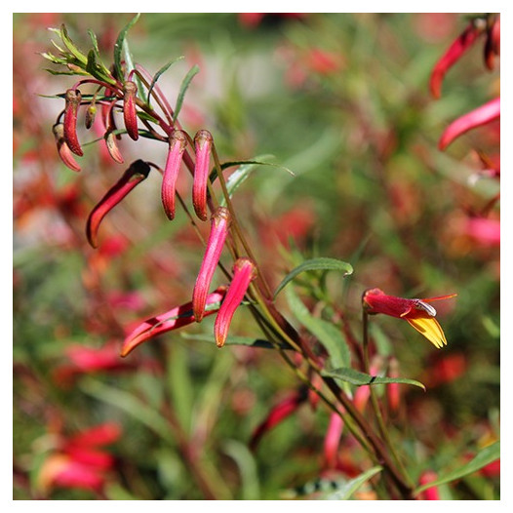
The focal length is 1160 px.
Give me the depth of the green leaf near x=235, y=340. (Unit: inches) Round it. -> 14 inches.
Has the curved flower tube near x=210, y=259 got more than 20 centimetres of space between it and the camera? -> Yes.
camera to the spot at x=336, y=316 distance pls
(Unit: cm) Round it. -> 41 centimetres.
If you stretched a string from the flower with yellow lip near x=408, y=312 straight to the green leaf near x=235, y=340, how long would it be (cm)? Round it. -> 6 centimetres.
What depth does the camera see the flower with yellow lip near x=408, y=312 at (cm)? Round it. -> 34 centimetres.
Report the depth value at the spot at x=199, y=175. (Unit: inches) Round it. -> 13 inches.
